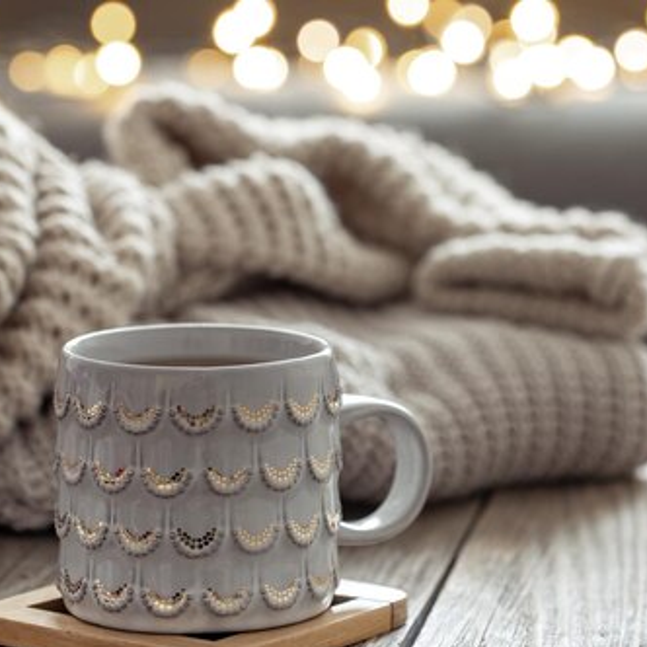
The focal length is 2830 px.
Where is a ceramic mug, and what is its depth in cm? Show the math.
Pixel: (209, 476)
Edges: (57, 488), (427, 460)
Span in pixels = √((427 - 57)² + (488 - 460)²) = 371 px
Real span ≈ 11.4 cm
Distance from the camera = focal length · real span / span in pixels = 2830 · 11.4 / 371 = 87.0 cm
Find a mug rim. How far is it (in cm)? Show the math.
Pixel: (195, 326)
Edges: (63, 347), (332, 347)
Span in pixels = 332 - 63 = 269 px
Real span ≈ 8.4 cm
Distance from the camera = focal length · real span / span in pixels = 2830 · 8.4 / 269 = 88.4 cm
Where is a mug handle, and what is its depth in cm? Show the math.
Pixel: (402, 478)
Edges: (388, 538), (392, 402)
Span in pixels = √((392 - 388)² + (538 - 402)²) = 136 px
Real span ≈ 4.5 cm
Distance from the camera = focal length · real span / span in pixels = 2830 · 4.5 / 136 = 93.6 cm
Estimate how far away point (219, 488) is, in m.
0.858
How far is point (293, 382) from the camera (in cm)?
86.7
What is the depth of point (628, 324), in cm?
115.1
